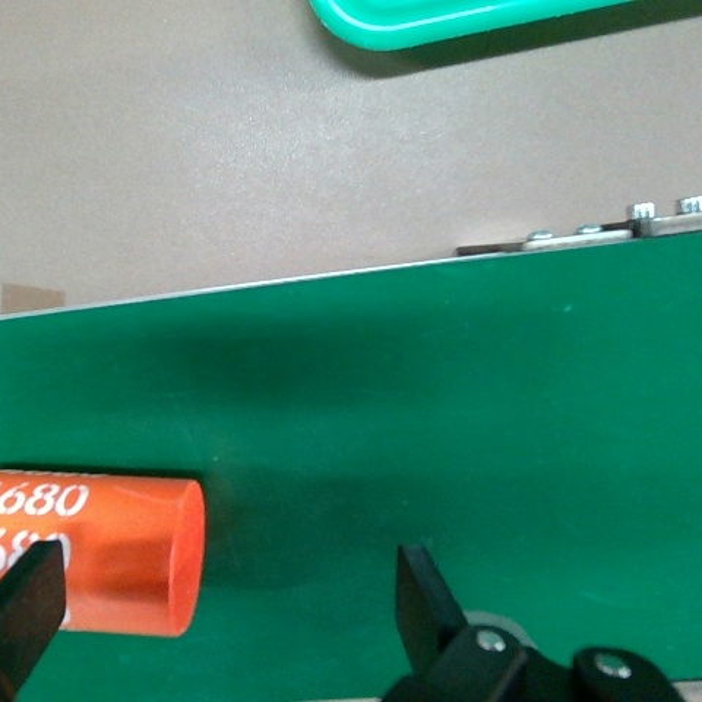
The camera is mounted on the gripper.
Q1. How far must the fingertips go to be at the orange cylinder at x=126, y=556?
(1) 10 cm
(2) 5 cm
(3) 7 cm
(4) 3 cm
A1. 4

